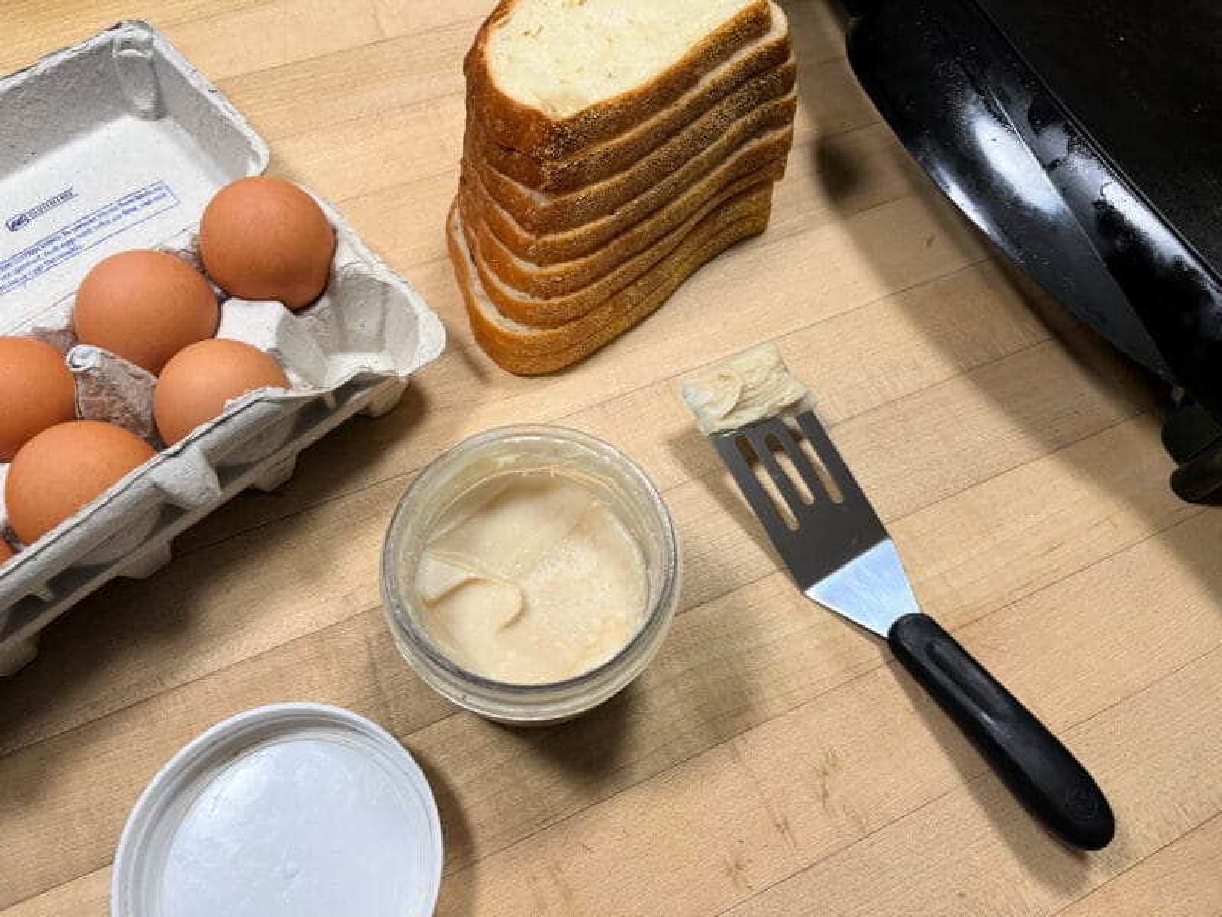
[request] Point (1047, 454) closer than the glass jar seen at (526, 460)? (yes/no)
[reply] no
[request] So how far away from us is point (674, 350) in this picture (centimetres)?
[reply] approx. 51.7 cm
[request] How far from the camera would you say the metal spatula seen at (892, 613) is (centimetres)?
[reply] approx. 46.0 cm
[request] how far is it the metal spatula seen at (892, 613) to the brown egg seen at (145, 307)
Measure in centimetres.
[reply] approx. 25.1 cm
